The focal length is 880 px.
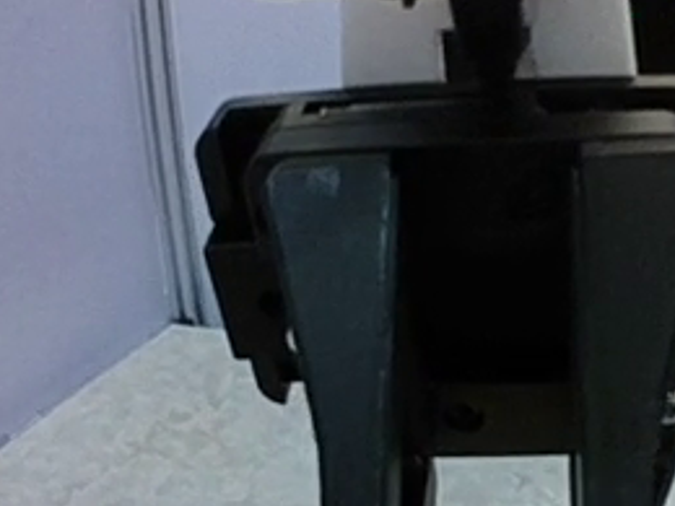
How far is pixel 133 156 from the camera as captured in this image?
94.7cm

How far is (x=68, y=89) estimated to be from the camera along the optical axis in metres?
0.84

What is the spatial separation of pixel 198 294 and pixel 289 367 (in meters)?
0.88

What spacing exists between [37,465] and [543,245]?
0.67 m

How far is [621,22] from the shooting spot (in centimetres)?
14.1

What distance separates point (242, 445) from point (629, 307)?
2.082 feet

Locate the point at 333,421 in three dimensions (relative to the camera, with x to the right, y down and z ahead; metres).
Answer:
(-0.001, 0.020, 0.106)

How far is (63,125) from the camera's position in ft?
2.76

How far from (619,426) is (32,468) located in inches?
27.24

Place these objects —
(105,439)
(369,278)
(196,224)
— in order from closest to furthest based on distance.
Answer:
(369,278) < (105,439) < (196,224)

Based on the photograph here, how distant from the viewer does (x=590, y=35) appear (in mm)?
142

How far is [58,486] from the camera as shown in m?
0.67

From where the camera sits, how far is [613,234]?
11.2 centimetres

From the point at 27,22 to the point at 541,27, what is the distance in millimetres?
743

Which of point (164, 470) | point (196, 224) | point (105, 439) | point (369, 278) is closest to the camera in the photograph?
point (369, 278)

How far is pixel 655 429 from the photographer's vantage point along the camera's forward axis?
0.10m

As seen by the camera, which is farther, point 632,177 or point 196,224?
point 196,224

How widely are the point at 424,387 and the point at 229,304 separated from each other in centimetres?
3.9

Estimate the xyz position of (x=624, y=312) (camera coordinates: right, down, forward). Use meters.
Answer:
(0.036, 0.007, 0.106)

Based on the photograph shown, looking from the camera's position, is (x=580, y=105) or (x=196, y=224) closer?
(x=580, y=105)

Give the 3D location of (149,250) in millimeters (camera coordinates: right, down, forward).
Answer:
(-211, -5, 982)

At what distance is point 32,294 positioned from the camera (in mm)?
815

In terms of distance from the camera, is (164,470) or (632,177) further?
(164,470)
